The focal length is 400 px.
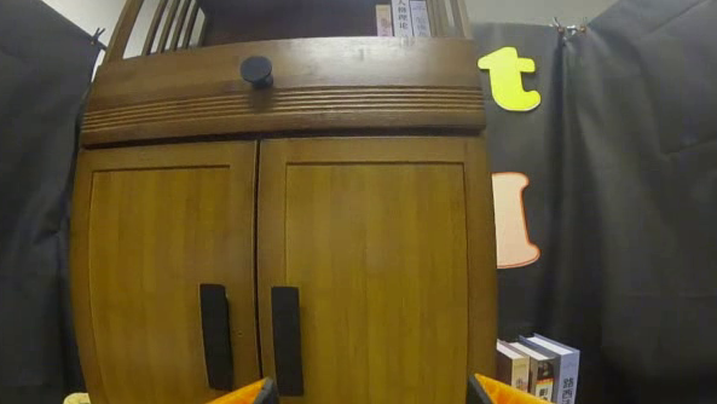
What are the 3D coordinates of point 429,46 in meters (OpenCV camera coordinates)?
(0.096, -0.244, 0.490)

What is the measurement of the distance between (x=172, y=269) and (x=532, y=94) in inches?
48.73

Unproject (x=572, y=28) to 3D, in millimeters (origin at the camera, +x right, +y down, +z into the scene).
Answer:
(782, -736, 1146)

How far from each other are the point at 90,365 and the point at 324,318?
35.8 centimetres

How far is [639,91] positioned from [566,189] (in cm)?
43.5

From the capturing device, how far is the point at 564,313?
103.3 cm

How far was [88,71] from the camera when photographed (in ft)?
3.599

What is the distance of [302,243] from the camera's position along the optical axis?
43.9cm

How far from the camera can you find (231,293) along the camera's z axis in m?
0.428

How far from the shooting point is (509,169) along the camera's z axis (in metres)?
1.167

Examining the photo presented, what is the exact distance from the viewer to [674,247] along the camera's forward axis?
2.144ft

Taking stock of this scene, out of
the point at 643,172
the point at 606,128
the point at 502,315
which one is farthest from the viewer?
the point at 502,315

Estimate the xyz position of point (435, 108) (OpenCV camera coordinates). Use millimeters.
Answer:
(96, -133, 466)

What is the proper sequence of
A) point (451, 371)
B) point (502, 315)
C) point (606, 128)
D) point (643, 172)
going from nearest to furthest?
point (451, 371) → point (643, 172) → point (606, 128) → point (502, 315)

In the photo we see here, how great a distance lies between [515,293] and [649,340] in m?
0.488

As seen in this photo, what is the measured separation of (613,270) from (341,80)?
33.43 inches

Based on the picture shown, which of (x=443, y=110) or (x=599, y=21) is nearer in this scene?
(x=443, y=110)

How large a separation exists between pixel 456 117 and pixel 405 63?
109 millimetres

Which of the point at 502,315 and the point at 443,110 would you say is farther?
the point at 502,315

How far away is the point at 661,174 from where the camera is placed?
71.9 centimetres

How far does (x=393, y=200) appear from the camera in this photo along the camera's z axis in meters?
0.448

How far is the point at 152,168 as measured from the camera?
450 mm

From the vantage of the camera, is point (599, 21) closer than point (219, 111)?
No
